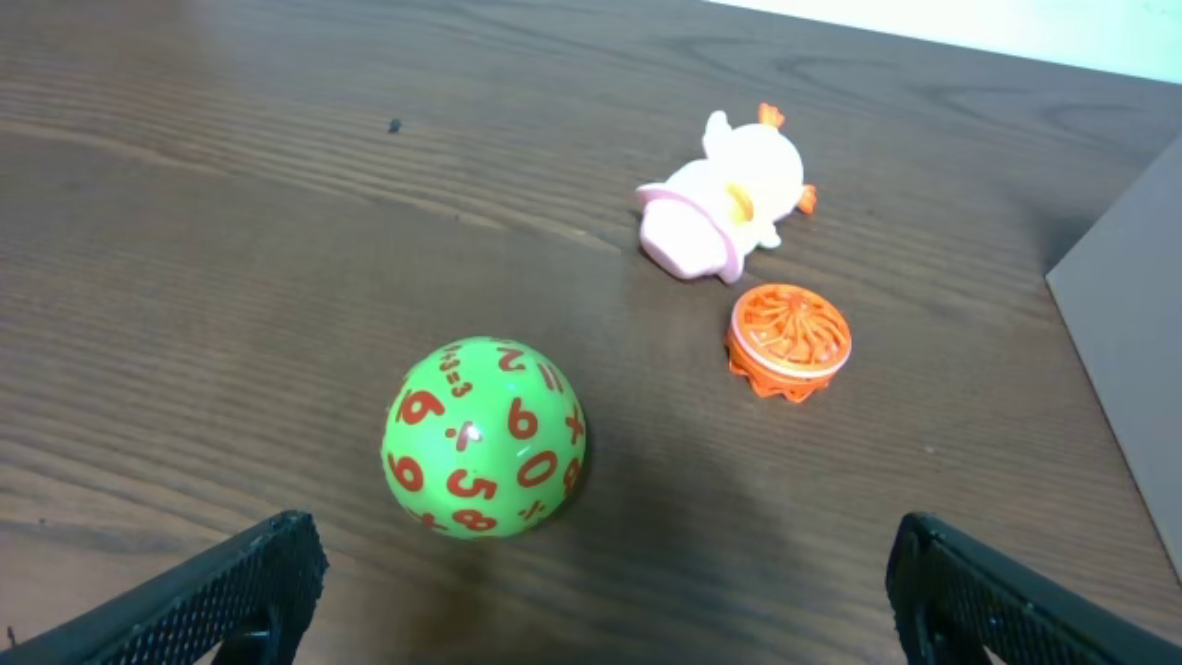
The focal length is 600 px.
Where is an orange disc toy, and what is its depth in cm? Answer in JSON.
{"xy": [787, 340], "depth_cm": 25.2}
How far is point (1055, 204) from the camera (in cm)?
38.1
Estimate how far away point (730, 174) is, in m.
0.286
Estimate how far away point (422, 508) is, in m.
0.178
